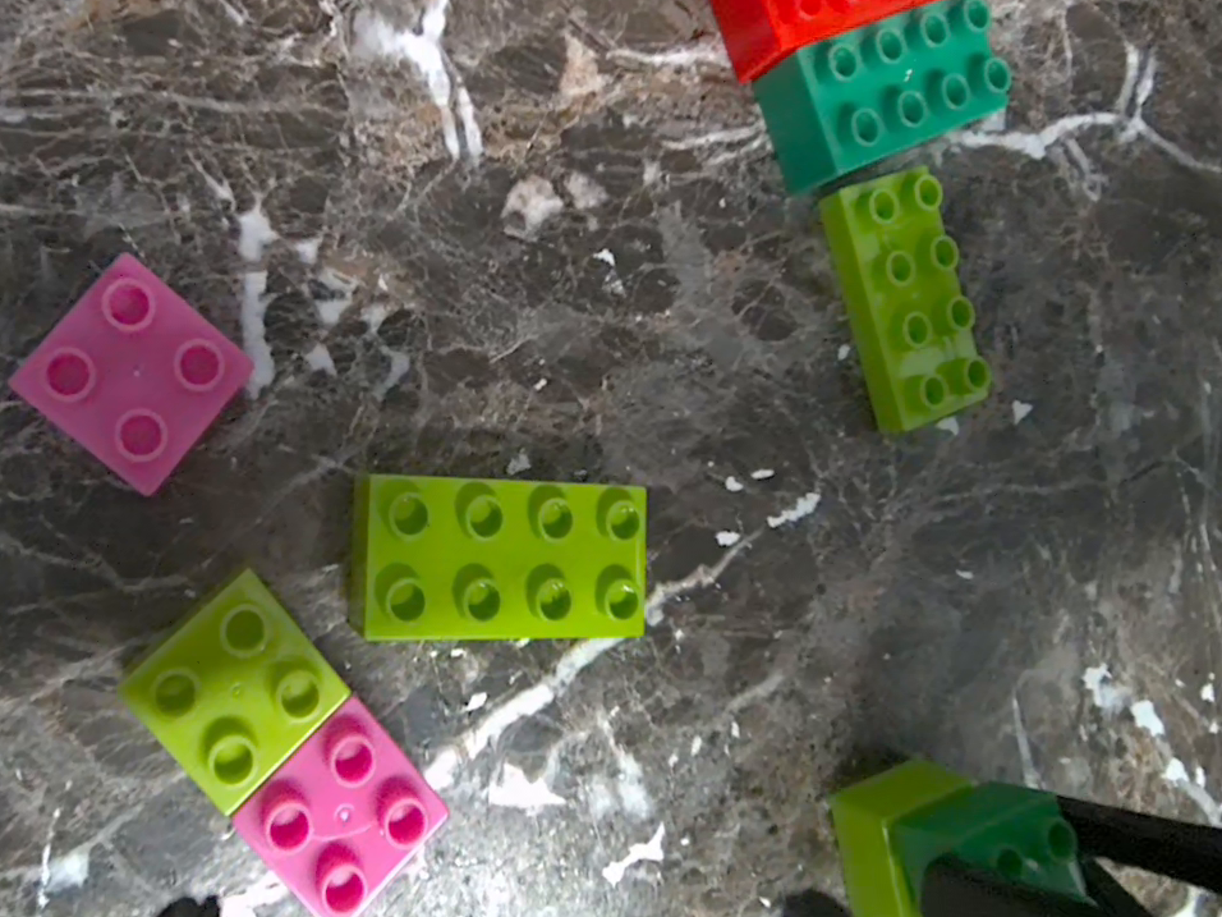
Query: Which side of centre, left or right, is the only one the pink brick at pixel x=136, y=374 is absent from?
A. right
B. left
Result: A
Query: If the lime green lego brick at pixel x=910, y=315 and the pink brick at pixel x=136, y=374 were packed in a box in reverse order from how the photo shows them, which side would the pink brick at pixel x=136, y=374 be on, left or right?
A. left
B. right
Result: B
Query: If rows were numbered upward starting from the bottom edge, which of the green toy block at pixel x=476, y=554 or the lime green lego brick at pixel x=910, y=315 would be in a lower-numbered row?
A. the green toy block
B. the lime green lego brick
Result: A
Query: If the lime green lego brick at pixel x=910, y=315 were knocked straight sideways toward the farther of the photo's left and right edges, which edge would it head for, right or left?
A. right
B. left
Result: B
